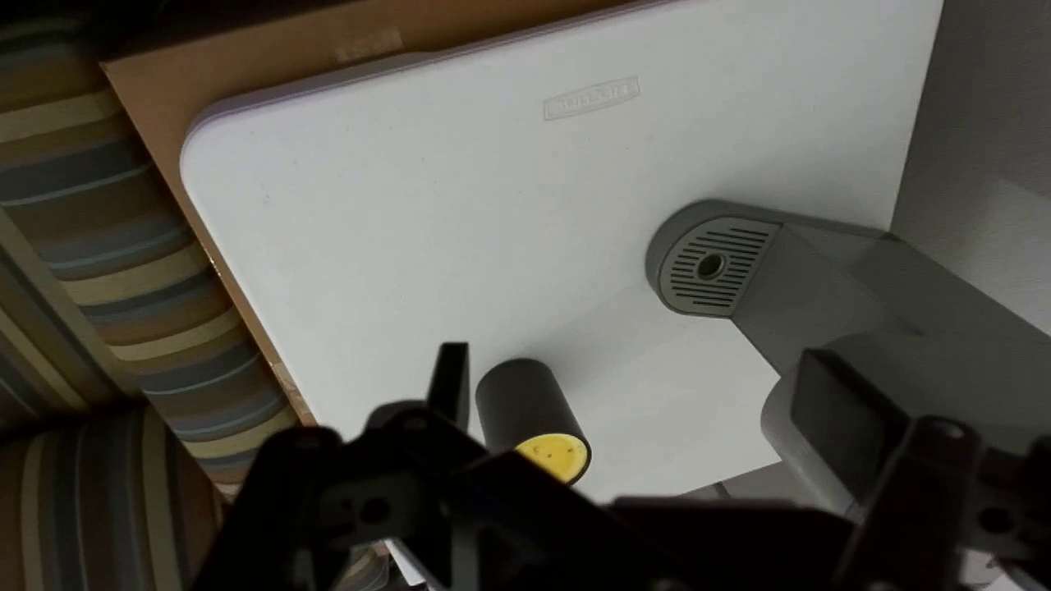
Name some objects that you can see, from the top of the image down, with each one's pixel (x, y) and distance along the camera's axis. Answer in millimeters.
1. striped couch: [136, 401], 808 mm
2. black cylindrical container: [521, 405], 545 mm

